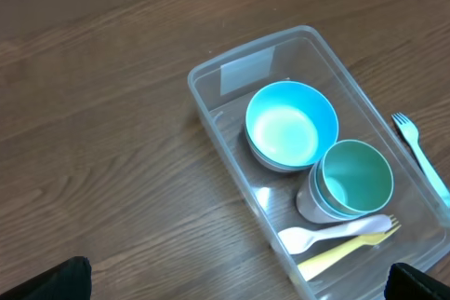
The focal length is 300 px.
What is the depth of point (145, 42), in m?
0.483
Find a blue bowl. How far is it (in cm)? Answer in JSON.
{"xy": [291, 118], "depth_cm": 43.6}
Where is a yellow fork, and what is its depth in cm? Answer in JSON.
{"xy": [318, 263], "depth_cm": 38.2}
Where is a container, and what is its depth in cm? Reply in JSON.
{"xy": [287, 56], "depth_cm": 42.5}
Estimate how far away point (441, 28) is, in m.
0.549
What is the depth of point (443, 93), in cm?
50.0
